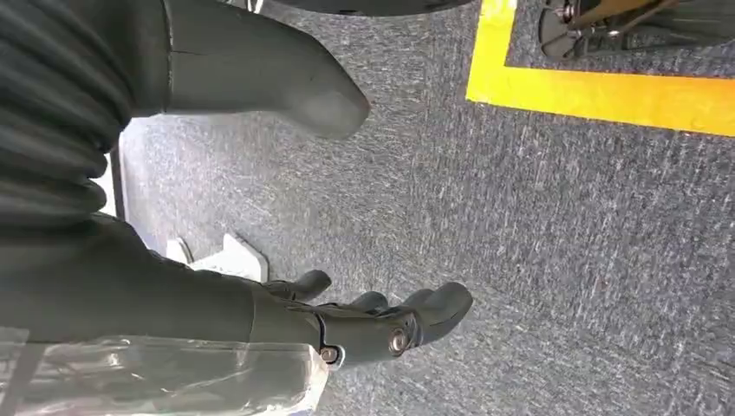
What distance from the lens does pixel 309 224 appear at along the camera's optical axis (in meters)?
1.074

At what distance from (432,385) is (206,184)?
125.8 centimetres

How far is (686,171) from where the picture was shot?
0.454 meters

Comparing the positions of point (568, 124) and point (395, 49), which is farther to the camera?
point (395, 49)

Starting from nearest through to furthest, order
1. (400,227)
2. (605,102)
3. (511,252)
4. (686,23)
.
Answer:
(686,23) → (605,102) → (511,252) → (400,227)

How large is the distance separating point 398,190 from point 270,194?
1.827 ft

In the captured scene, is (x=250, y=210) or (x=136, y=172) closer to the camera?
(x=250, y=210)

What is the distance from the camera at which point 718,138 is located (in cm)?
43.0

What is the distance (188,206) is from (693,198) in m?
1.890

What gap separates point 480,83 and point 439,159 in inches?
6.09

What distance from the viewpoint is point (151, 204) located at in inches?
92.57

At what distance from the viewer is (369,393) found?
1.001m

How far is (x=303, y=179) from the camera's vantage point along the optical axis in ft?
3.492

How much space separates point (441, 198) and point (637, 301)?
349mm

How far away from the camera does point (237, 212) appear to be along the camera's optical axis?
1.427 m

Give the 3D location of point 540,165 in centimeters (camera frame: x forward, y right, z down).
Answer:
(58.3, 26.9, -7.1)

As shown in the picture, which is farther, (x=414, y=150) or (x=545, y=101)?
(x=414, y=150)

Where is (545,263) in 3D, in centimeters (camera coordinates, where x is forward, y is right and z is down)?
(59.9, 28.5, 8.4)

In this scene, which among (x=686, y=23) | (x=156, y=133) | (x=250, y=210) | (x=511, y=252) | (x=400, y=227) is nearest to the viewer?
(x=686, y=23)

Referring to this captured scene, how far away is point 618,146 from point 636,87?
77 mm

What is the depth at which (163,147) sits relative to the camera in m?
2.011

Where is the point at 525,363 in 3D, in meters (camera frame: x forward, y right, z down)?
(0.655, 0.277, 0.269)

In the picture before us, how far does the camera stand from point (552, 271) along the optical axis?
23.38 inches
